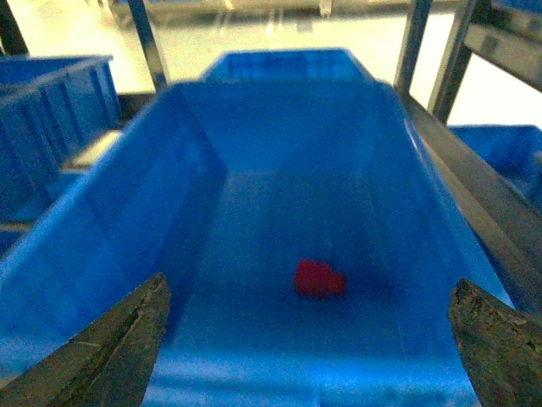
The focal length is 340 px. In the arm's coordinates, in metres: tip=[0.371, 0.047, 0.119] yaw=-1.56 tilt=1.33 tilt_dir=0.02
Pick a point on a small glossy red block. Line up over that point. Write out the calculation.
Small glossy red block: pixel (320, 278)
Going straight down, the gripper lands at: (303, 396)
Offset right in the image: about 0.029 m
Offset up in the image: about 0.177 m
Image right, in the arm's axes = (cos(yaw), sin(yaw)) = (cos(-1.56), sin(-1.56)) = (0.011, -1.000)
Image up, in the arm's axes = (-sin(yaw), cos(yaw)) = (1.000, 0.011)
Move = offset right * image right + offset up * image up = 0.029 * (0.011, -1.000) + 0.177 * (1.000, 0.011) = (0.177, -0.027) m
Goal = tip + move = (0.371, 0.047) + (0.177, -0.027) = (0.548, 0.020) m
Distance to move = sqrt(0.177^2 + (-0.027)^2) = 0.179 m
Lined up before the move (within 0.02 m)? 0.179 >= 0.02, so no
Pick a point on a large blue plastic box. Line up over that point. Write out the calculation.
Large blue plastic box: pixel (110, 212)
Going straight down, the gripper lands at: (303, 396)
Offset right in the image: about -0.179 m
Offset up in the image: about 0.180 m
Image right, in the arm's axes = (cos(yaw), sin(yaw)) = (cos(-1.56), sin(-1.56)) = (0.011, -1.000)
Image up, in the arm's axes = (-sin(yaw), cos(yaw)) = (1.000, 0.011)
Move = offset right * image right + offset up * image up = -0.179 * (0.011, -1.000) + 0.180 * (1.000, 0.011) = (0.178, 0.181) m
Goal = tip + move = (0.371, 0.047) + (0.178, 0.181) = (0.549, 0.228) m
Distance to move = sqrt(0.178^2 + 0.181^2) = 0.254 m
Lined up before the move (within 0.02 m)? 0.254 >= 0.02, so no
